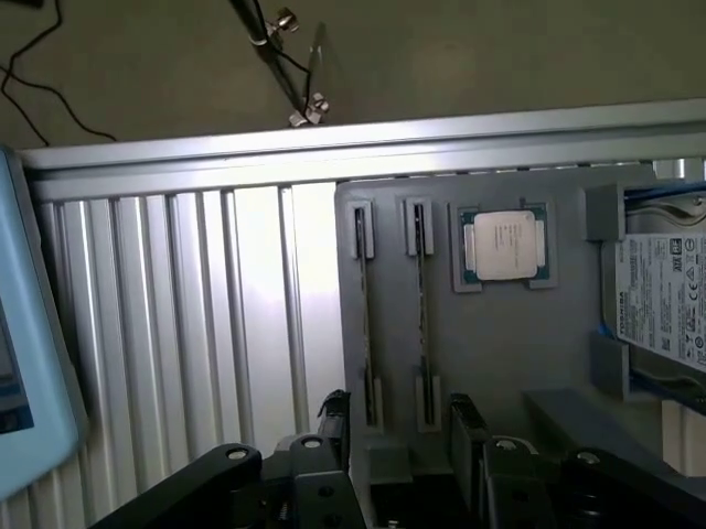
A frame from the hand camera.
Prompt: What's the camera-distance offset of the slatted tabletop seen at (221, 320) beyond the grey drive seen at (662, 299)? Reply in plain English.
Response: Approximately 8.6 centimetres.

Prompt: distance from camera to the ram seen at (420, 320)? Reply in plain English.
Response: About 27.6 centimetres.

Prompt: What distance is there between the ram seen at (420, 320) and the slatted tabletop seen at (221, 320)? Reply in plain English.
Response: Estimated: 13.6 centimetres.

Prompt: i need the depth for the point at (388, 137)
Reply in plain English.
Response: Estimated at 28.7 centimetres.

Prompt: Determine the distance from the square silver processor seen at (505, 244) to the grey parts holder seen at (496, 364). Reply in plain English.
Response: approx 7.9 centimetres

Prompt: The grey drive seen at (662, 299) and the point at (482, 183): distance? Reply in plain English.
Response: Best guess: 11.8 centimetres.

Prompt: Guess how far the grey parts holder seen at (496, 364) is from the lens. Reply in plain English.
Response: Approximately 28.2 centimetres.

